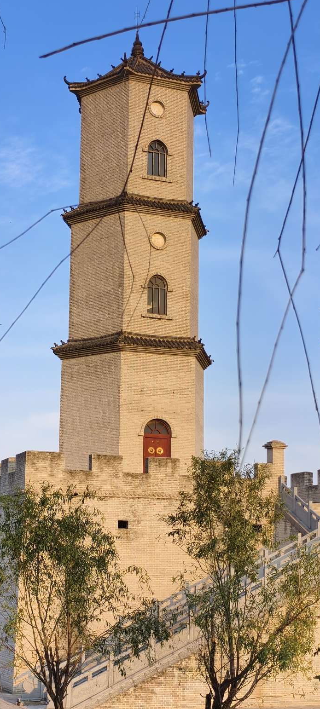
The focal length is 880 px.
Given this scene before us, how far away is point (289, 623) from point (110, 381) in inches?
551

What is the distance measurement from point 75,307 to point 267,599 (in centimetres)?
1618

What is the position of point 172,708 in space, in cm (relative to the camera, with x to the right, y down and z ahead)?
(28, 762, 1909)

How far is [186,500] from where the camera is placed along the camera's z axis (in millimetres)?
15315

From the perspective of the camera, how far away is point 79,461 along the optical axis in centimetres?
2557

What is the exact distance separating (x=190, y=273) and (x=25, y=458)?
852cm

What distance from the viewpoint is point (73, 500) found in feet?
72.2

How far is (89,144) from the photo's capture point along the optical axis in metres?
28.0

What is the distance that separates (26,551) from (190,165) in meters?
18.9

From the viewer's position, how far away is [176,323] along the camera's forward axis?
2657cm

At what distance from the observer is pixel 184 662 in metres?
19.2

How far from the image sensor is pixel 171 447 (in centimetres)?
2536

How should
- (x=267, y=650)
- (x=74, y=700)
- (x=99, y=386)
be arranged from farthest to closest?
(x=99, y=386) → (x=74, y=700) → (x=267, y=650)

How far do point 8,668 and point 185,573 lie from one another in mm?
5120

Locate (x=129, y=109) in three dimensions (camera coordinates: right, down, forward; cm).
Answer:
(-93, -750, 2685)

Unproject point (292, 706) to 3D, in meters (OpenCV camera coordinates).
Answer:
(3.05, 8.11, 20.41)

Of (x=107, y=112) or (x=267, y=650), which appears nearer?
(x=267, y=650)

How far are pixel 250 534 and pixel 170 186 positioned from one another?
56.5ft

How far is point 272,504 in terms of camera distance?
12.9 m

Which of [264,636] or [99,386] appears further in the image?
[99,386]

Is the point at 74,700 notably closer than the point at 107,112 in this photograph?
Yes

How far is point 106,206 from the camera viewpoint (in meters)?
25.8

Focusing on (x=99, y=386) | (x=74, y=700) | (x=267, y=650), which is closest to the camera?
(x=267, y=650)
